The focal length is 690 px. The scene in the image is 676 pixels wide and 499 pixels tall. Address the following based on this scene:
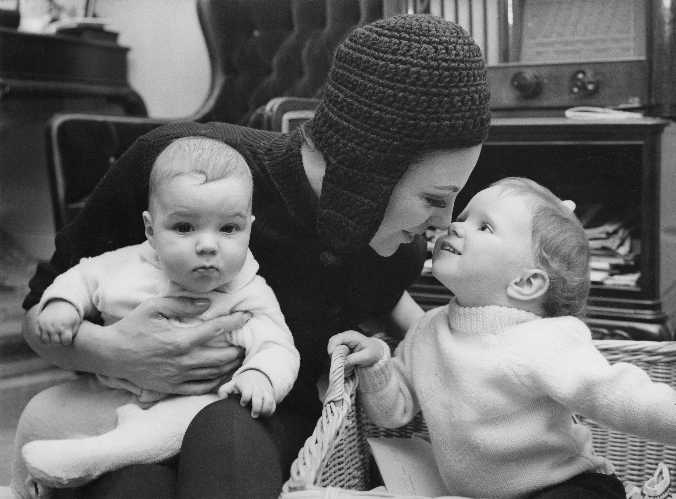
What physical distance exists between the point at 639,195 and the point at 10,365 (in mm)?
1361

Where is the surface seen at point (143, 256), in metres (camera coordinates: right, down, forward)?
(-0.29, 0.01, 1.02)

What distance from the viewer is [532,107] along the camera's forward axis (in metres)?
1.62

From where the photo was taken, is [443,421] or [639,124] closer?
[443,421]

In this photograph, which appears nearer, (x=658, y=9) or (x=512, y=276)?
(x=512, y=276)

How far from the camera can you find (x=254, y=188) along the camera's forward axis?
109 centimetres

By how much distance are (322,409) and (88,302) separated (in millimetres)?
383

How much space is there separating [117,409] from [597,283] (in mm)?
1123

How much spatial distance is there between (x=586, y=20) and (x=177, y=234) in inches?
40.1

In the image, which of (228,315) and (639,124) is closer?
(228,315)

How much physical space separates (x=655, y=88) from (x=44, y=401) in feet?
4.52

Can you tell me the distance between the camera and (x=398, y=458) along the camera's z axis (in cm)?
115

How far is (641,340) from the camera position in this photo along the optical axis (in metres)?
1.52

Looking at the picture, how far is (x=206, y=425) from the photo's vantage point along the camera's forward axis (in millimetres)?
848

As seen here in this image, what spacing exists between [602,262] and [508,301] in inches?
25.9

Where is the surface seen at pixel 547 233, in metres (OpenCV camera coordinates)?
(0.31, -0.02, 1.02)

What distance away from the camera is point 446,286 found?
41.6 inches

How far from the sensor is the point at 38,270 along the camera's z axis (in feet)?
3.68

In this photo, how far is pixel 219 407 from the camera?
866mm

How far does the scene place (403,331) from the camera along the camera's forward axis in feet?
4.22

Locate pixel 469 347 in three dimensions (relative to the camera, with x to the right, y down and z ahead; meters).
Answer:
(0.20, 0.15, 1.03)

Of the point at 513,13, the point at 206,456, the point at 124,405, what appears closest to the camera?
the point at 206,456

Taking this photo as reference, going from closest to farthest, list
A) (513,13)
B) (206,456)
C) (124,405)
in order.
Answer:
(206,456), (124,405), (513,13)
